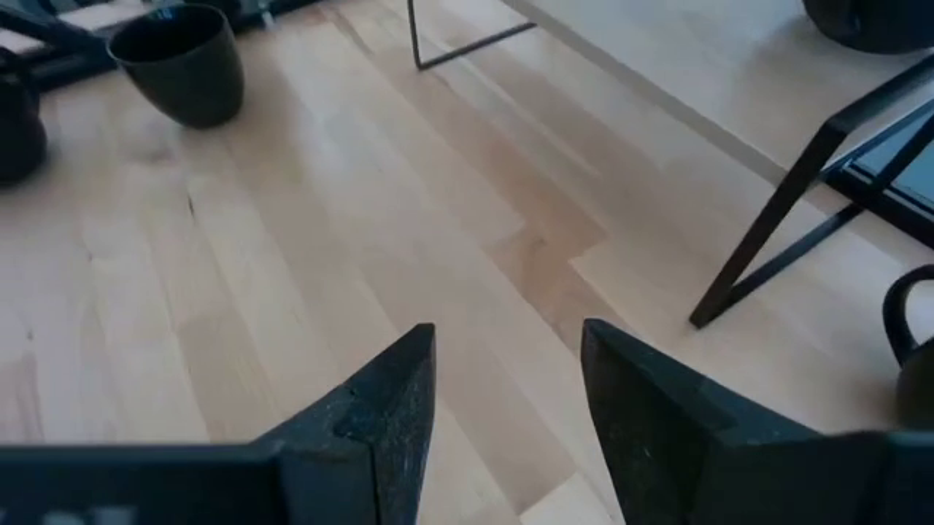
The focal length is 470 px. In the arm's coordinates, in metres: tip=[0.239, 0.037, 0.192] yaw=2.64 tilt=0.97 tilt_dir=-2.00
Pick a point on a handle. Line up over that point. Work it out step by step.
Handle: pixel (902, 341)
Going straight down, the gripper lands at: (520, 496)
Error right in the picture ≈ 0.250 m
Error up in the picture ≈ 0.085 m
Picture right, in the arm's axes = (cos(yaw), sin(yaw)) = (cos(2.64), sin(2.64)) = (-0.877, 0.481)
Picture up, in the arm's axes = (-sin(yaw), cos(yaw)) = (-0.481, -0.877)
Move = error right × picture right + error up × picture up = 0.250 × (-0.877, 0.481) + 0.085 × (-0.481, -0.877) = (-0.260, 0.046) m
New position = tip + move = (0.239, 0.037) + (-0.260, 0.046) = (-0.021, 0.083) m
Length of the move = √((-0.260)² + 0.046²) = 0.264 m
Lined up to begin with (within 0.02 m)? 0.264 ≥ 0.02, so no
